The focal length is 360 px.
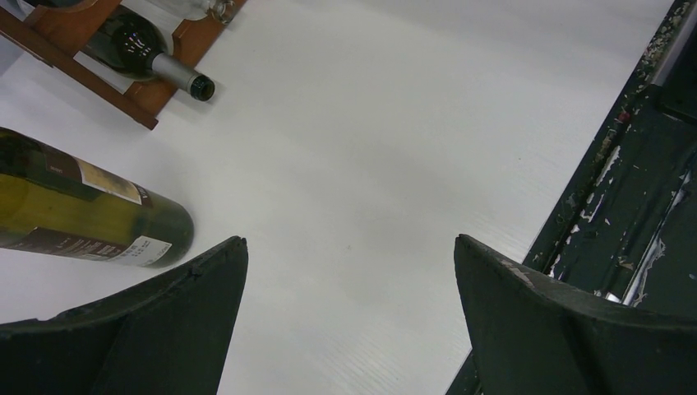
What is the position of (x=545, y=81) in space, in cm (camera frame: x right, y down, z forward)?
(20.1, -12.2, 37.0)

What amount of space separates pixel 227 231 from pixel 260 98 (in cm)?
16.0

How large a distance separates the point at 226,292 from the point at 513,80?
0.367 meters

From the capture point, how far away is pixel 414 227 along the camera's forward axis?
348 mm

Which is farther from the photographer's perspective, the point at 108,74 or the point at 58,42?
the point at 108,74

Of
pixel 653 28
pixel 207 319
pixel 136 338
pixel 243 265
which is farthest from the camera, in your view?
pixel 653 28

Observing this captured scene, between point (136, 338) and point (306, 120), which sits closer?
point (136, 338)

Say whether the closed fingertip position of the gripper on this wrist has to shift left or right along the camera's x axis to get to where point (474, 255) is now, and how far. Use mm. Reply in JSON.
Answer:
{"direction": "right", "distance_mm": 44}

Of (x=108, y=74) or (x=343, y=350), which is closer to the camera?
(x=343, y=350)

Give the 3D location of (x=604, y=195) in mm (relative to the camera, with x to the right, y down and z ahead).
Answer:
(234, -3, 329)

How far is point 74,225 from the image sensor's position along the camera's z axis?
0.247 m

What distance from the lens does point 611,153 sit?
33.9cm

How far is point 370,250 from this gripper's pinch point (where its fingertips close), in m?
0.202

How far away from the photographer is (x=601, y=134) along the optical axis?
0.347 metres

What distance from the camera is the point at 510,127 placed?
362mm

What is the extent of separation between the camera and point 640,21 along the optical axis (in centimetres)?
37.3

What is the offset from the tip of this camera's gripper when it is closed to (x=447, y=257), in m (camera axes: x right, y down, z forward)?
(0.090, 0.037, 0.186)

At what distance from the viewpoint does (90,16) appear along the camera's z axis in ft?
1.052

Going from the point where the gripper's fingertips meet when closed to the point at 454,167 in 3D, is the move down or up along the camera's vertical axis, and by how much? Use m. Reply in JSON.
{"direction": "up", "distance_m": 0.050}

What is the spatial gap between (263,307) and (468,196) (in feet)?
0.750

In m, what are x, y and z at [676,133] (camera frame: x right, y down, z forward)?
(0.305, -0.061, 0.333)

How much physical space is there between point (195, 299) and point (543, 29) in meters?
0.439

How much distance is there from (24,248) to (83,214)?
0.126 ft

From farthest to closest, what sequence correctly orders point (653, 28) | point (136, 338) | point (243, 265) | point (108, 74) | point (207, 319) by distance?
point (108, 74) > point (653, 28) > point (243, 265) > point (207, 319) > point (136, 338)

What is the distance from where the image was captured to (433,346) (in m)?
0.316

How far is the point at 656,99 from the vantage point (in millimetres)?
345

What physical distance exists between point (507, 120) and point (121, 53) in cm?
43.0
